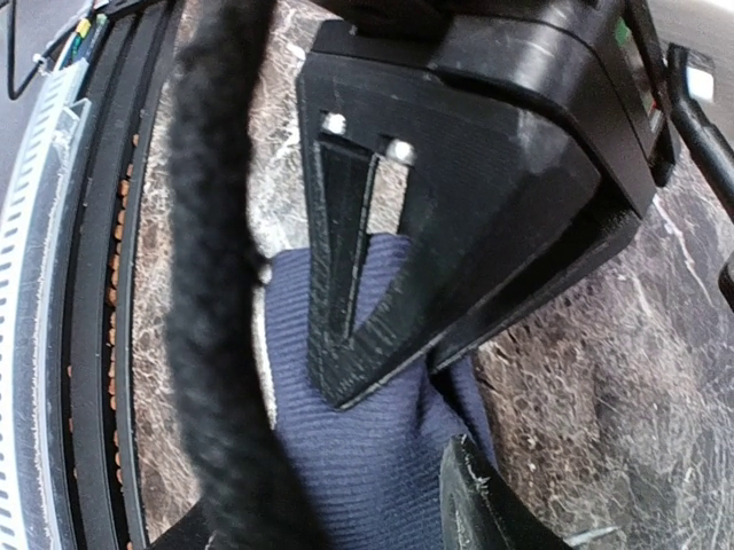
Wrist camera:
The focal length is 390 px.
Query: Estimate the depth separation of the point at (88,67) relative to the point at (64,458).
A) 66.3 centimetres
B) 7.8 centimetres
C) 16.0 centimetres
D) 32.5 centimetres
Result: B
Query: What's the distance between the point at (693,258) and the point at (609,393)?
A) 4.0 centimetres
B) 7.1 centimetres
Result: B
Query: Find the depth of the point at (609,393).
A) 46.9 centimetres
B) 23.3 centimetres
C) 11.5 centimetres
Result: C
Query: distance from the point at (64,458) to the point at (88,67)?
A) 25.7 centimetres
B) 56.2 centimetres
C) 123.2 centimetres
Result: A
Query: Which one is closer to the lens, the point at (479,527) or the point at (72,395), in this image?
A) the point at (72,395)
B) the point at (479,527)
Result: B
Query: How far apart, point to point, are the point at (38,233) and the point at (479,527)?
A) 46.5 centimetres
B) 6.3 centimetres
C) 12.2 centimetres
D) 23.8 centimetres
Result: D
Query: What's the front-to-back distance from the point at (693,258) to the point at (38,233), relative to the camera?
A) 1.4 centimetres
B) 2.5 centimetres
C) 8.4 centimetres
D) 4.6 centimetres
Result: D
